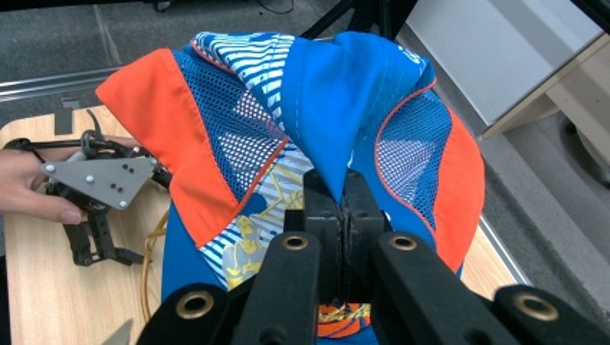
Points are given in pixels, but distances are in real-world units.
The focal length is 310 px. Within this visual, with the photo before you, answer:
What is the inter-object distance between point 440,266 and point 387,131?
8.4cm

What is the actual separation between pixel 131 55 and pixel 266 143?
142.0cm

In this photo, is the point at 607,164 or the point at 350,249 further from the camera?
the point at 607,164

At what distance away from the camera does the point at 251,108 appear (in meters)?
0.133

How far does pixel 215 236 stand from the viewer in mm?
139

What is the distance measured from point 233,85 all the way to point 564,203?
1740 mm

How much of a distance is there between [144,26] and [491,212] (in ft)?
5.513

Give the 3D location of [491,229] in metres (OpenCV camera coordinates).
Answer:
(0.749, 0.224, 1.239)

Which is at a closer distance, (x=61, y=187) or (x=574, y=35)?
(x=61, y=187)

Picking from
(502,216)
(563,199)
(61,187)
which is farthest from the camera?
(563,199)

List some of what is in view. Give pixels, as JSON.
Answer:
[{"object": "cap", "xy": [338, 94]}]

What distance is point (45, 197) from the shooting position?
0.286m

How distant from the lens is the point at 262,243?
5.21 inches

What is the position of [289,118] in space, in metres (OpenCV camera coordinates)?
(-0.004, -0.017, 0.098)

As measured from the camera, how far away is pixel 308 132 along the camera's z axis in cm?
9.7

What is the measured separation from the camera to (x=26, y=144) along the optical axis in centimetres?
29.8

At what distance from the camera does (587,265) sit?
125.6cm

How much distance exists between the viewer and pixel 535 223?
1298 millimetres
